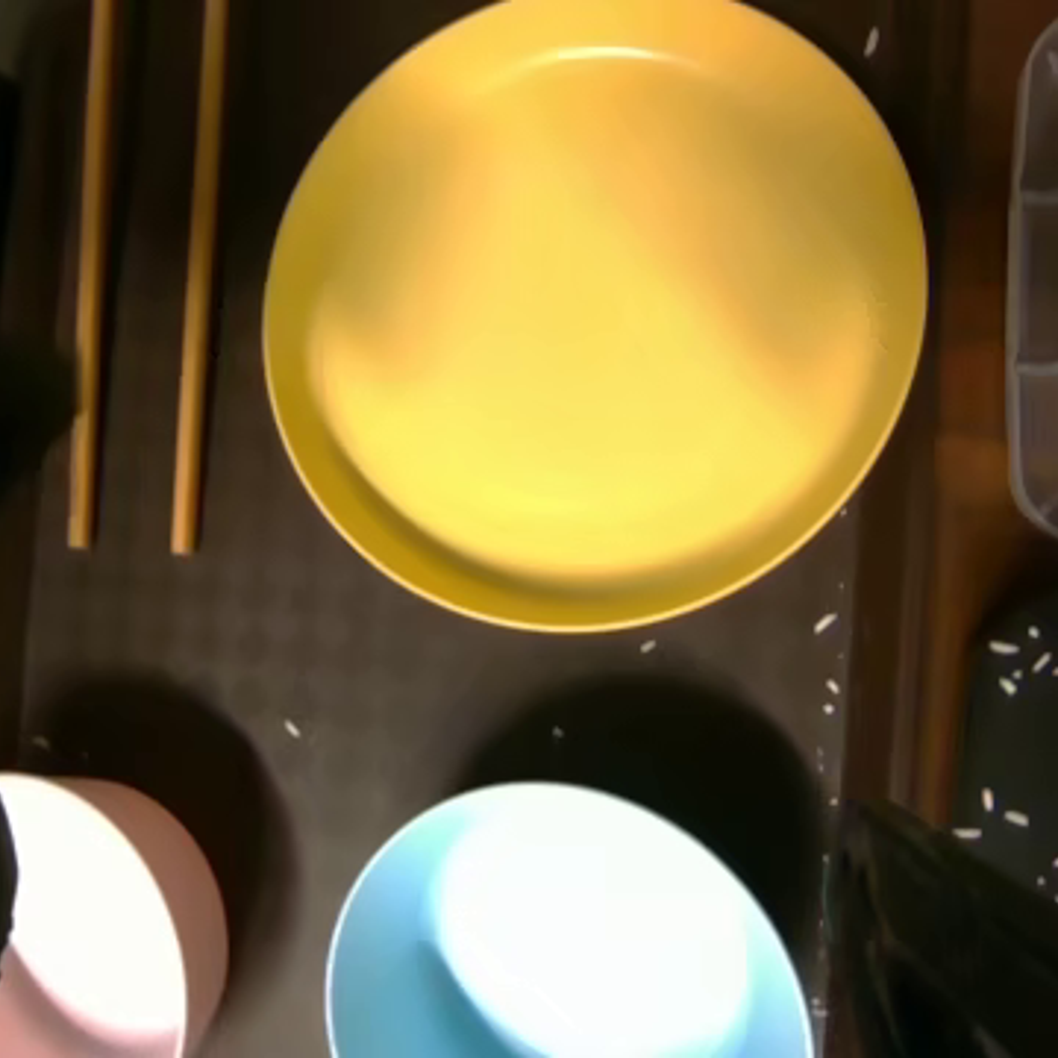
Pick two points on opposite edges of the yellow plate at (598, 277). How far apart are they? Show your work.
Actual span ≈ 18.5 cm
Edge pixels: (265, 315), (921, 315)
Span in pixels = 921 - 265 = 656 px
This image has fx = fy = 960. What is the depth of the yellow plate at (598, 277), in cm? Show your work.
Distance = focal length * actual span / span in pixels = 960 * 18.5 / 656 = 27.1 cm
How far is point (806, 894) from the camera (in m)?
0.257
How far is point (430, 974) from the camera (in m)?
0.282
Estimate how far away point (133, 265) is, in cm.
33.7
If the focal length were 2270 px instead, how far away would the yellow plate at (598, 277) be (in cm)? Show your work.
Distance = focal length * actual span / span in pixels = 2270 * 18.5 / 656 = 64.0 cm
